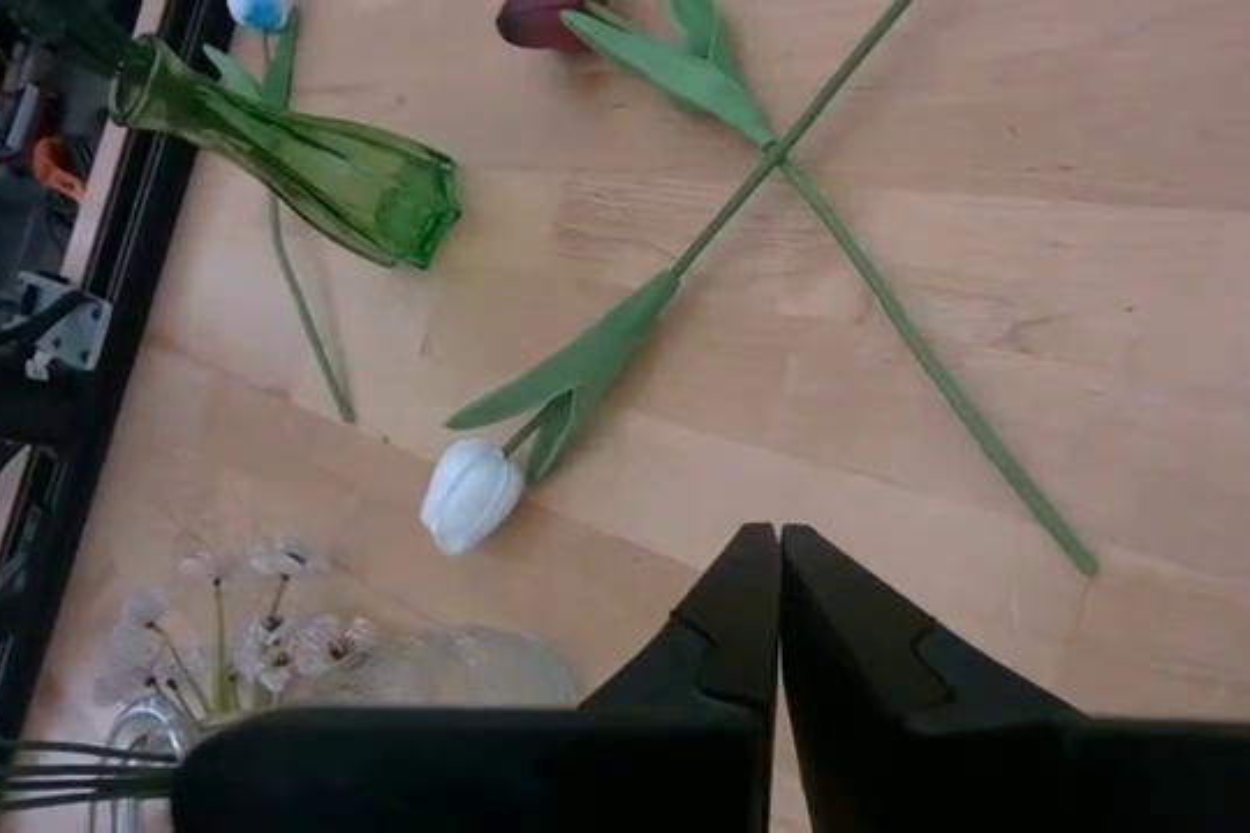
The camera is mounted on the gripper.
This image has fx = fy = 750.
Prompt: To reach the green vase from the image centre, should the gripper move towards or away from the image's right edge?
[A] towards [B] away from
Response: [B]

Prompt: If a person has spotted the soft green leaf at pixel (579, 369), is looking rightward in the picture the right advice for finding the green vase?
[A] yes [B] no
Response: [B]

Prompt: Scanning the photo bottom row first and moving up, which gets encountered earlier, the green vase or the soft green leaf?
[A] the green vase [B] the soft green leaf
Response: [B]

